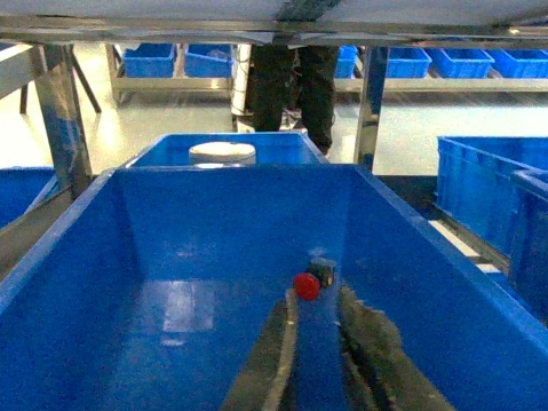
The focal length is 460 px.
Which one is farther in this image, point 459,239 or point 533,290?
point 459,239

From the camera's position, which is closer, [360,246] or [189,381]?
[189,381]

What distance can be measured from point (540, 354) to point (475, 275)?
8.9 cm

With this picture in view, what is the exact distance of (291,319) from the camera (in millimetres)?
90

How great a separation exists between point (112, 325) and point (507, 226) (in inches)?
25.60

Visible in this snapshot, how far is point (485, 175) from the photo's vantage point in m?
0.865

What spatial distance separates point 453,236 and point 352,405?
1082mm

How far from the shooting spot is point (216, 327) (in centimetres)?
56.9

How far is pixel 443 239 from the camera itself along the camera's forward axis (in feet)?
1.323

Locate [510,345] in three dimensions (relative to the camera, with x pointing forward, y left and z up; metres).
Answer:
(0.284, -0.147, -0.087)

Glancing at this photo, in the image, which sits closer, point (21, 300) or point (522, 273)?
point (21, 300)

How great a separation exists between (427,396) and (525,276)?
0.667 metres

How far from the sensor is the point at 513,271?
67.5 cm

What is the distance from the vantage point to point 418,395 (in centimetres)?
6.8

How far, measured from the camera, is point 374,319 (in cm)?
8.7

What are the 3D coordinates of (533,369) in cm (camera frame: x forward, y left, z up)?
(26.3, -14.9, -9.5)

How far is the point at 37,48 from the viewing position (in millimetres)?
881

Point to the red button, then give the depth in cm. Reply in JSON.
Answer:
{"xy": [308, 285], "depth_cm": 61.7}
